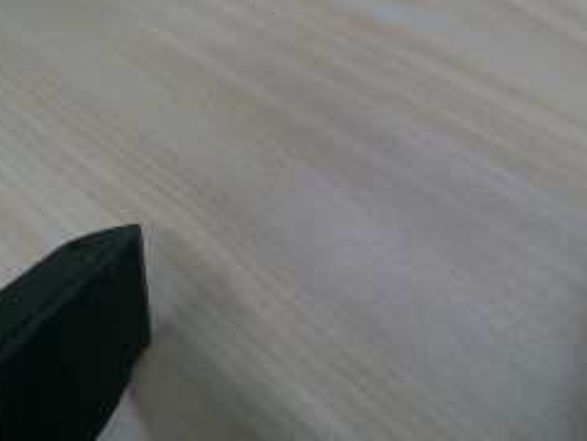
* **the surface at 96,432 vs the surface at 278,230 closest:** The surface at 96,432.
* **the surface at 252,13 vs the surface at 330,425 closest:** The surface at 330,425.
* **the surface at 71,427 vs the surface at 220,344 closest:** The surface at 71,427.
